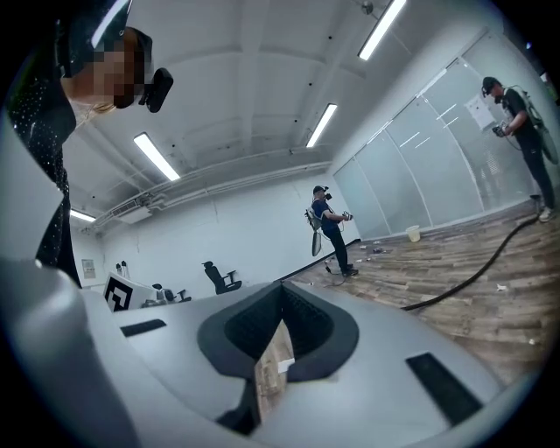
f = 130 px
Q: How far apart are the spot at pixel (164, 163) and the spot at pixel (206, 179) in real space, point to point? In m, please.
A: 1.68 m
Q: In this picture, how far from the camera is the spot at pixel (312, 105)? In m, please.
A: 2.50 m
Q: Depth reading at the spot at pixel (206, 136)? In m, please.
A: 2.62 m
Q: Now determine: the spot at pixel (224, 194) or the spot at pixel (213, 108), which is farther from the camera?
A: the spot at pixel (224, 194)
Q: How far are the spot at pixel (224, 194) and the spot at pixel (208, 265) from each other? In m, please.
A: 2.01 m
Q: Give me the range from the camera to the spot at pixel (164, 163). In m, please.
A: 1.71 m
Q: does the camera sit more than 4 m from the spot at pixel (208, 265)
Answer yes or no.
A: no
